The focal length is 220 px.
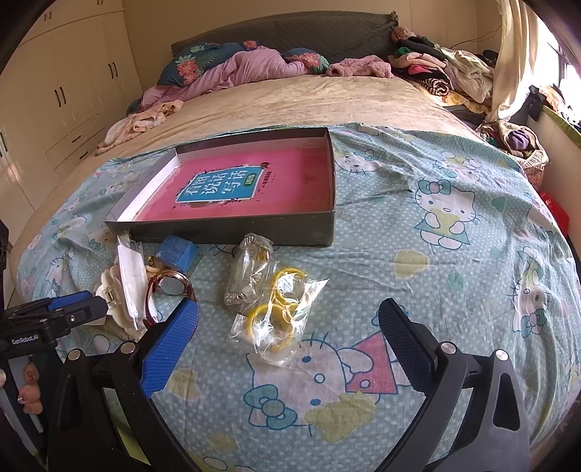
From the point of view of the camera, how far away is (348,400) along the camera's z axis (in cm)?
11.9

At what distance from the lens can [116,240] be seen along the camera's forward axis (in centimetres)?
25.9

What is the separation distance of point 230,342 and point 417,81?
171.0 centimetres

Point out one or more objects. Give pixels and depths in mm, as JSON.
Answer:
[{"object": "red watch", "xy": [171, 287], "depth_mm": 199}, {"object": "small blue box", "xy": [179, 252], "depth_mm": 197}]

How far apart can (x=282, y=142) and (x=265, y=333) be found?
312 mm

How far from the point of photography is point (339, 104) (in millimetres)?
584

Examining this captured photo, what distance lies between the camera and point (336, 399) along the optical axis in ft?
0.400

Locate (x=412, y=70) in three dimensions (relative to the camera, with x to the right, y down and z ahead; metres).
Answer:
(0.849, -1.147, 1.020)

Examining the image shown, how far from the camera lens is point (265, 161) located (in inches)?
13.49

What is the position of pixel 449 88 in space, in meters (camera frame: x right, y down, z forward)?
(1.076, -1.003, 0.936)

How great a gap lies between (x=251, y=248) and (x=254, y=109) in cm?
58.3

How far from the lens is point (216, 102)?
0.859m

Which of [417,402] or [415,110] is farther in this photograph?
[415,110]

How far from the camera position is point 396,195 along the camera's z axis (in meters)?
0.240

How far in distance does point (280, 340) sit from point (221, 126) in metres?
0.563

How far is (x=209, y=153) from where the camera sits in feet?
1.260

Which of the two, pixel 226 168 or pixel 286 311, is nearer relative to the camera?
pixel 286 311
